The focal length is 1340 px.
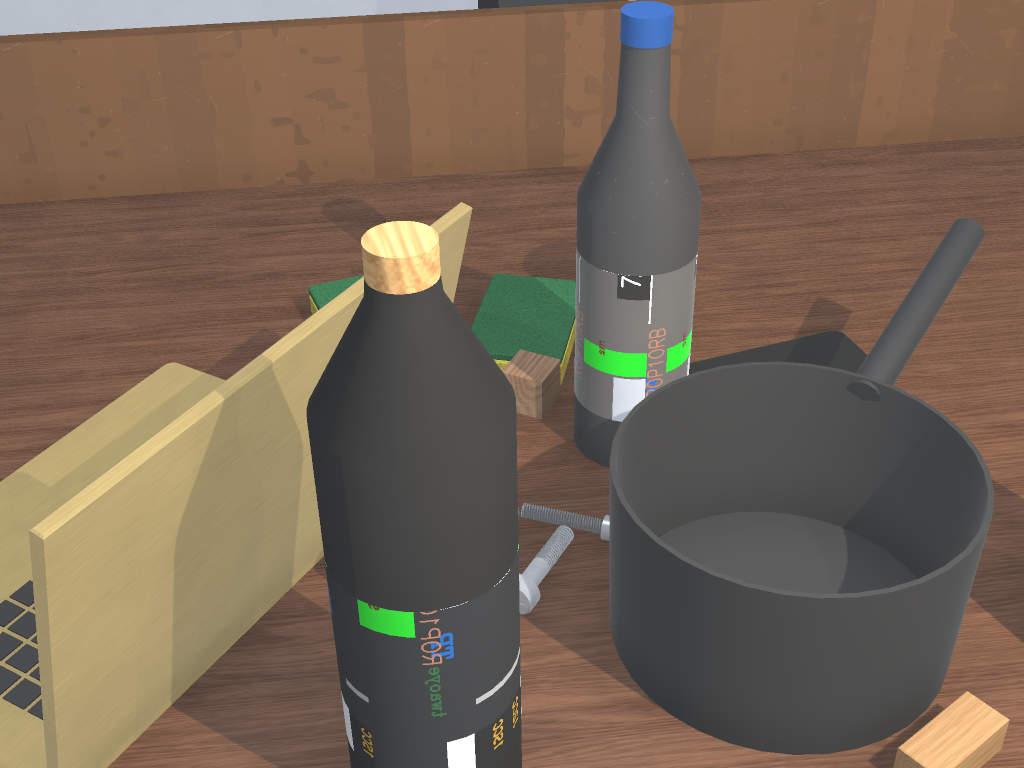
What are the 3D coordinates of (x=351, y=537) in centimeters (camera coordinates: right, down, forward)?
(-6.7, 6.4, 55.6)

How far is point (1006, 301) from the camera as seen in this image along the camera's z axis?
106.3 cm

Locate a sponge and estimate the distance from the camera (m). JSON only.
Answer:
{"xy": [527, 318], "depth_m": 1.005}

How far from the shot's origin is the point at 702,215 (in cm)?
119.0

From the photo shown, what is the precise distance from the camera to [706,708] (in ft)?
2.291

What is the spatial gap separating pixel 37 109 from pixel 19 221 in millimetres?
101

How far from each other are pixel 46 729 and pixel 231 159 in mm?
706

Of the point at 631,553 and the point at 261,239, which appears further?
the point at 261,239

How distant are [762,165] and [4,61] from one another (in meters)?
0.691

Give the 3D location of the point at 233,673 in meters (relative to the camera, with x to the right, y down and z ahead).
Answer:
(-0.156, 0.162, 0.750)

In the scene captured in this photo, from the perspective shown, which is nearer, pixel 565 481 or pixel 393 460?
pixel 393 460

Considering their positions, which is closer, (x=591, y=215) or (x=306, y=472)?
(x=306, y=472)

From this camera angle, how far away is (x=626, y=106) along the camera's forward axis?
0.774m

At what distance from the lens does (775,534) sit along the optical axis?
833mm

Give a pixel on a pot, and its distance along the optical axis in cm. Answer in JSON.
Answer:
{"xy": [798, 522], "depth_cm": 84.2}

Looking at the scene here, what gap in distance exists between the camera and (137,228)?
3.891 feet

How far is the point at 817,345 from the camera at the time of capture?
39.38 inches

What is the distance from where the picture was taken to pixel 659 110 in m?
0.774
